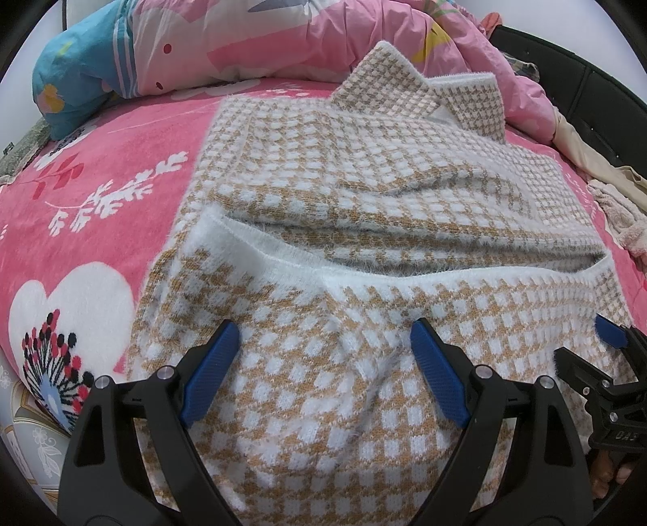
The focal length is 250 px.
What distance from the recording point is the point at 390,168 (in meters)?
0.15

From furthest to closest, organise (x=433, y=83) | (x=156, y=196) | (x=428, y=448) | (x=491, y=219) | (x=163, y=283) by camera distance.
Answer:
(x=433, y=83), (x=156, y=196), (x=491, y=219), (x=163, y=283), (x=428, y=448)

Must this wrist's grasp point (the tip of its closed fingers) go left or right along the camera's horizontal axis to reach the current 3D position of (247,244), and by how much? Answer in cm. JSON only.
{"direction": "left", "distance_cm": 3.6}

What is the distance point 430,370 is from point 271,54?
46.2 centimetres

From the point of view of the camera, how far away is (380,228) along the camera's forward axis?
0.12 meters

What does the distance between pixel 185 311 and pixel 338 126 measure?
0.16 meters

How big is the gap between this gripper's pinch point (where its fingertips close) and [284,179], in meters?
0.08

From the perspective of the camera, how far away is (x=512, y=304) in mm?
103

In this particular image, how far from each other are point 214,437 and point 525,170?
0.34 m

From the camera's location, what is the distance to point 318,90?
33.7 centimetres

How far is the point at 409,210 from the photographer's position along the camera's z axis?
128mm

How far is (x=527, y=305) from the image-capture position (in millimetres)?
103

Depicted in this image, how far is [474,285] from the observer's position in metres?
0.11

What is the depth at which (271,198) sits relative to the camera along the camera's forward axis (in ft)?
0.40

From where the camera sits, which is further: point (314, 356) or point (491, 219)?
point (491, 219)

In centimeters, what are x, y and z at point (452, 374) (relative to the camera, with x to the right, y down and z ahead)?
(4.4, 4.0, 7.1)

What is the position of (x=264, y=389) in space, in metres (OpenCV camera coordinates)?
(-0.026, 0.054, 0.092)

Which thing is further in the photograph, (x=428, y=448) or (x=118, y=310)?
(x=118, y=310)

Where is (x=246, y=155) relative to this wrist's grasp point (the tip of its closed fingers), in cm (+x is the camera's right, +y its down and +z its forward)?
(-5.1, -10.2, 1.6)

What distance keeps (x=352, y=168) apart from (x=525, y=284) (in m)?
0.13

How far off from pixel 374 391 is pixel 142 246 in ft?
0.55

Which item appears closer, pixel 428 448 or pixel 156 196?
pixel 428 448

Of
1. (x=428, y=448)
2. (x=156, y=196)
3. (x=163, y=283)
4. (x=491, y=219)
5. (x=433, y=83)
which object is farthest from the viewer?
(x=433, y=83)

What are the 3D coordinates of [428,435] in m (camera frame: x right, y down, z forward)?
(0.044, 0.075, 0.079)

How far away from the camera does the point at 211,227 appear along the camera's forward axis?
0.10 m

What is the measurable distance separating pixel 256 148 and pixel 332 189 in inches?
2.63

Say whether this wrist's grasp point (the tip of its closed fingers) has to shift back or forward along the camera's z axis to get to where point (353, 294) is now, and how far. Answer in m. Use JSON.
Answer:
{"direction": "back", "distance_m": 0.021}
